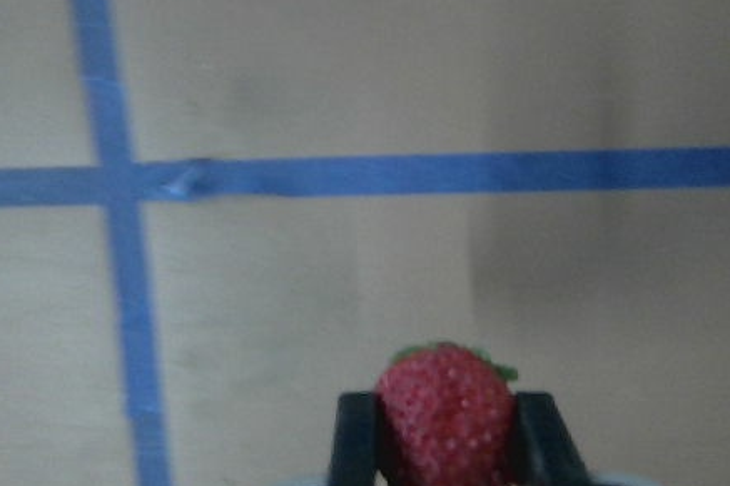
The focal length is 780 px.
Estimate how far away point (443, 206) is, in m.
0.191
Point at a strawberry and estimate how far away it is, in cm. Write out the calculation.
Location: (445, 401)
Edges: (383, 434), (510, 434)
Apparent size = 510 - 383 = 127 px
Actual size ≈ 2.4 cm
Depth = focal length · actual size / apparent size = 780 · 2.4 / 127 = 14.7 cm
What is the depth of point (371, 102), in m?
0.187
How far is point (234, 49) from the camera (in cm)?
18.6
